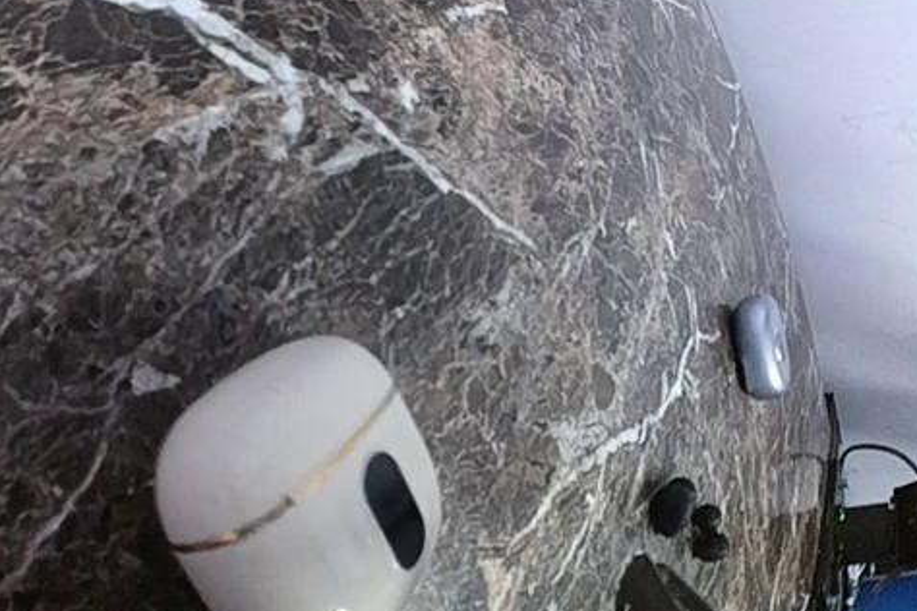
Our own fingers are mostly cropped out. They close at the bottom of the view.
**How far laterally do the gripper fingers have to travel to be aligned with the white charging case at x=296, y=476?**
Roughly 18 mm to the left for the white charging case at x=296, y=476.

